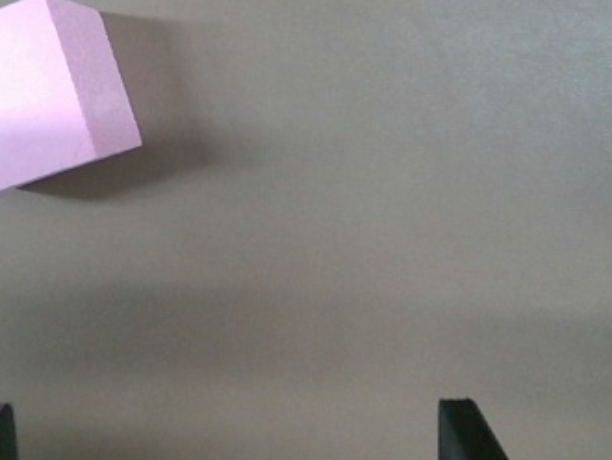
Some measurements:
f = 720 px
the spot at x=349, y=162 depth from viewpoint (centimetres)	29.5
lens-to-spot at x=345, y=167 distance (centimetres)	29.5
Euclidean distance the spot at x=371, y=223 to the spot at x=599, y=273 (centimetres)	9.4
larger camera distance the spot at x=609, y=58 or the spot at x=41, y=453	spot at x=41, y=453
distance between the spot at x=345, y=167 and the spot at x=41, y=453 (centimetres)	18.7
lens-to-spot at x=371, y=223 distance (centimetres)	29.9
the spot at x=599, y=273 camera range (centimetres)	29.8
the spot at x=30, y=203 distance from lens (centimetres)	30.6
